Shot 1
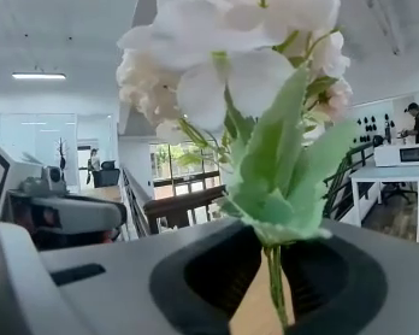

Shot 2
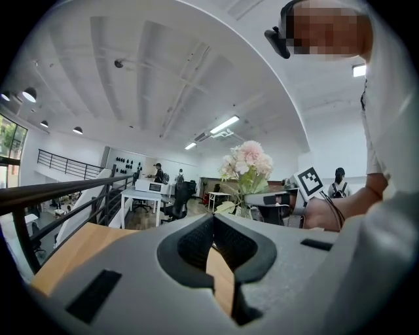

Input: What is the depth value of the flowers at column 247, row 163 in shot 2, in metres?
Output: 0.21 m
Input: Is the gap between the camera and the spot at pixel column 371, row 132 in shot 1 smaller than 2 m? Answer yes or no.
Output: No
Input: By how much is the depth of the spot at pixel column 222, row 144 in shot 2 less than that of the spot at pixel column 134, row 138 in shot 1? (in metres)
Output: 2.24 m
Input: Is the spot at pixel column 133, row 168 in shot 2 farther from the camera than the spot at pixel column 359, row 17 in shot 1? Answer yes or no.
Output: Yes
